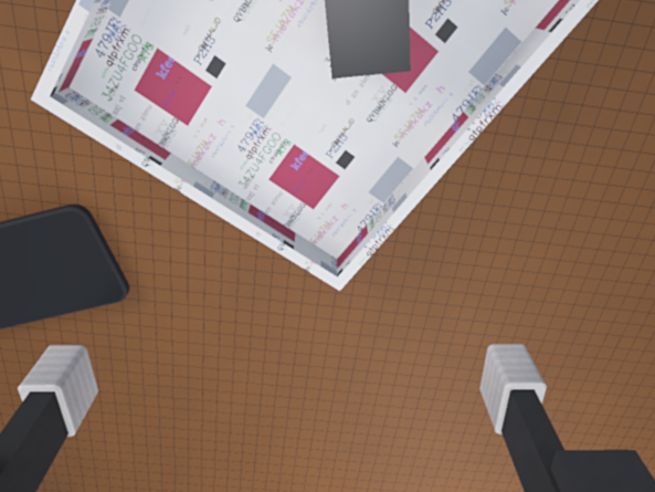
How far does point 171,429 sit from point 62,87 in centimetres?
26.2

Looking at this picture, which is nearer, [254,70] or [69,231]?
[254,70]

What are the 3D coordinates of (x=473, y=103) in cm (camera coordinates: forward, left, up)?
(27.1, -7.8, 7.6)

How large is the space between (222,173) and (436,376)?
0.212 meters

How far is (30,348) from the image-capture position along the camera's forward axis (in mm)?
359

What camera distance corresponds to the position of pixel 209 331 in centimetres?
35.2

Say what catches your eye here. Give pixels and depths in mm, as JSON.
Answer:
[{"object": "block", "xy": [367, 25], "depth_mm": 220}, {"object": "phone", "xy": [46, 268], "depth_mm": 318}]

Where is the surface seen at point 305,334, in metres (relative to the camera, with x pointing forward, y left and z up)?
(0.354, 0.015, -0.061)

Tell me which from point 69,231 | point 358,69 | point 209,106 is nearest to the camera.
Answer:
point 358,69

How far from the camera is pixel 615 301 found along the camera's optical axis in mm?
341

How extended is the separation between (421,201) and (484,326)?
0.107 meters

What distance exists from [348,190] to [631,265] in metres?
0.193

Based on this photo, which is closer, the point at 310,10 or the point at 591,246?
the point at 310,10

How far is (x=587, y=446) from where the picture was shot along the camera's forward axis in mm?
408

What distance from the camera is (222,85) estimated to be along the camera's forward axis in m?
0.270

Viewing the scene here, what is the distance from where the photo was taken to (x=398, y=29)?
0.724 ft

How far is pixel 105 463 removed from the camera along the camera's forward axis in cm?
41.6

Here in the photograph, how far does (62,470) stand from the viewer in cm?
41.9
